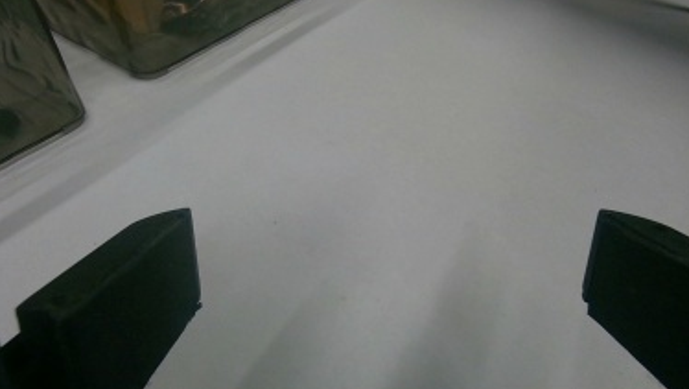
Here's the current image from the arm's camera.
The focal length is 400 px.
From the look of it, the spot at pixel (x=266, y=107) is 199 millimeters from the camera.
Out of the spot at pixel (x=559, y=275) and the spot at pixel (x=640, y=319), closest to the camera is the spot at pixel (x=640, y=319).
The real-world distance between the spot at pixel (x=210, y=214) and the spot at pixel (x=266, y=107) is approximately 68 millimeters.
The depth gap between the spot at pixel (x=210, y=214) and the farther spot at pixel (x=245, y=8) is 78 millimeters.
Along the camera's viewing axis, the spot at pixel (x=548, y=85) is 243 millimeters out.
